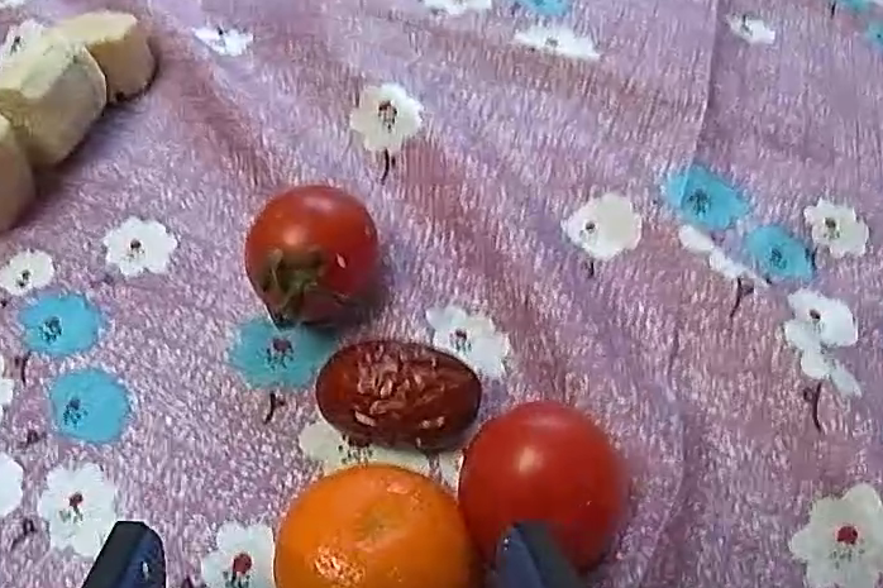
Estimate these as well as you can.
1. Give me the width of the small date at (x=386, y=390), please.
2.1 cm
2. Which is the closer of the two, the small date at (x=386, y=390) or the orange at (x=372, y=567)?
The orange
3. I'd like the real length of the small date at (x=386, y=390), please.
3.3 cm
